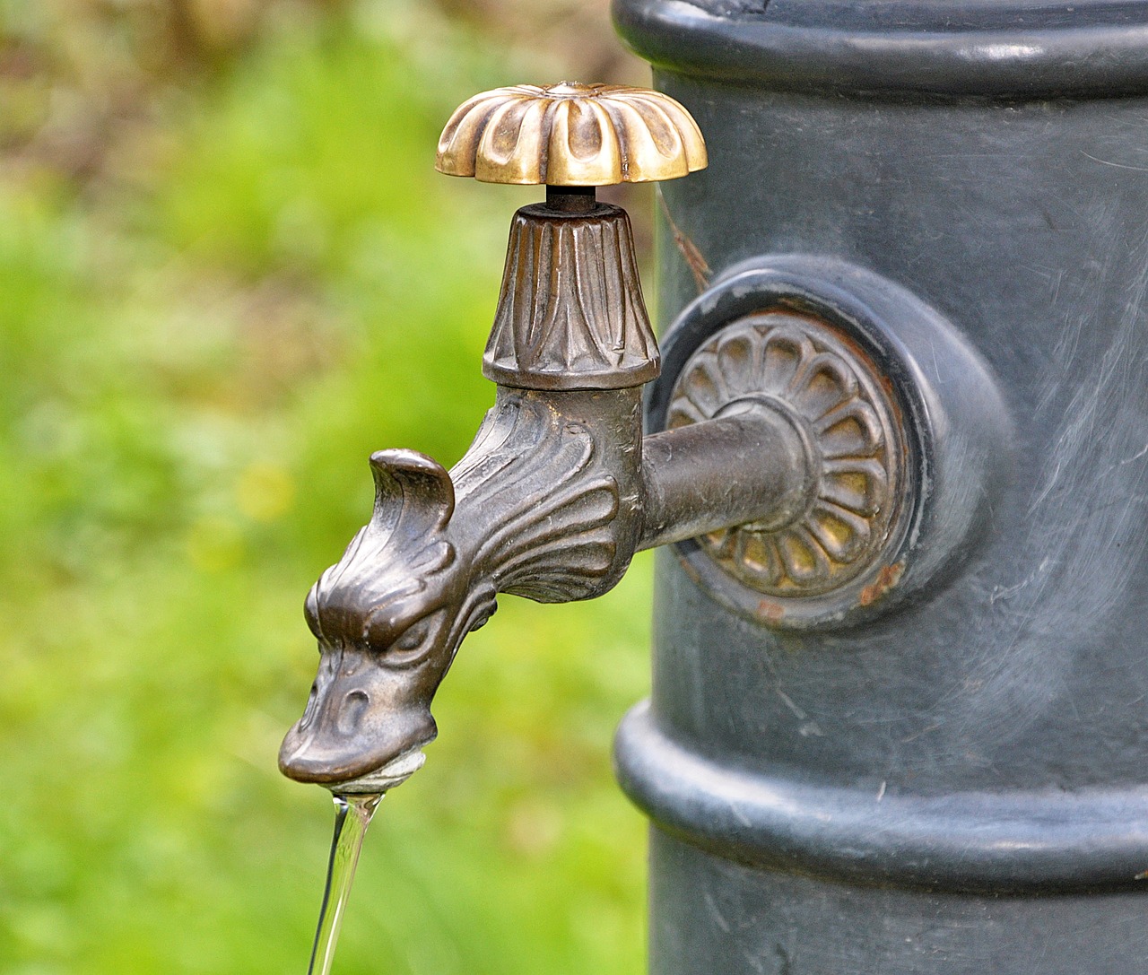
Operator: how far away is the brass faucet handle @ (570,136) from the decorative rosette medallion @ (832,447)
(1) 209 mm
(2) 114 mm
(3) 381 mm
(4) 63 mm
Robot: 2
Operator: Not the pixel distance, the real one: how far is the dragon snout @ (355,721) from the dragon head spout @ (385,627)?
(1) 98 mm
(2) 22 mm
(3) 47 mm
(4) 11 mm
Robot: 2
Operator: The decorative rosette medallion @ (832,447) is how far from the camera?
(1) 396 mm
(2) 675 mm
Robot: 2
